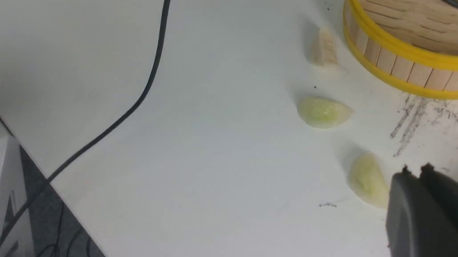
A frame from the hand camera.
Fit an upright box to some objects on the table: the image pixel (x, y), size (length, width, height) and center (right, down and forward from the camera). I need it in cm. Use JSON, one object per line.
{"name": "beige food piece", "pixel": [317, 112], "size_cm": [5.8, 2.7, 2.4], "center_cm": [10.2, -1.5, 42.8]}
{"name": "beige food piece", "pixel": [324, 50], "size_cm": [4.0, 2.9, 2.2], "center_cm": [11.2, -9.7, 47.2]}

